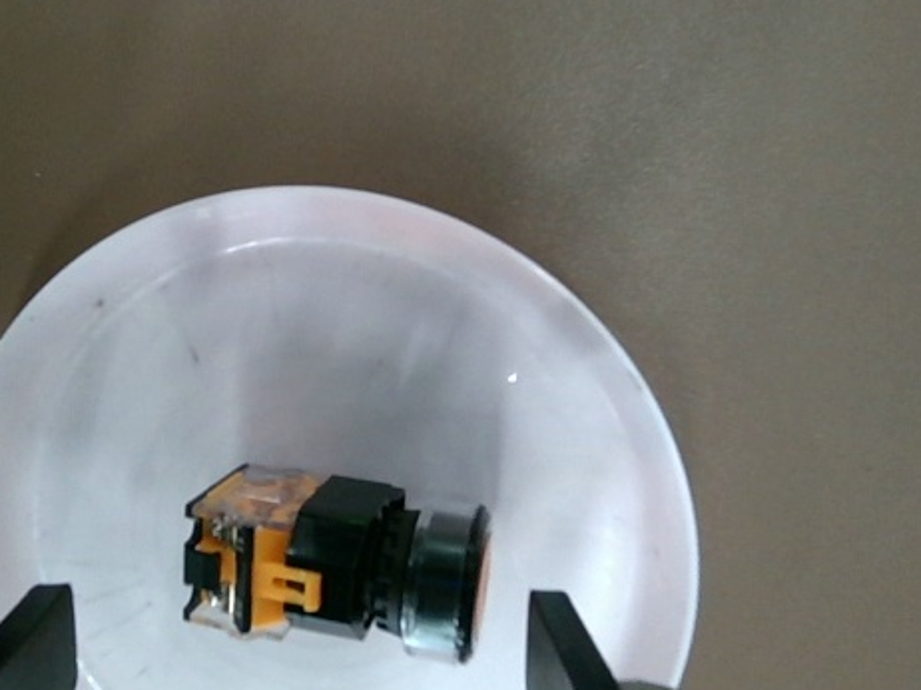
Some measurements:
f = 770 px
Q1. Tell me how the hand must move, in its own frame, to be at the white round plate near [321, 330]. Give it in cm.
A1. 0.2 centimeters right / 5.6 centimeters up / 3.5 centimeters forward

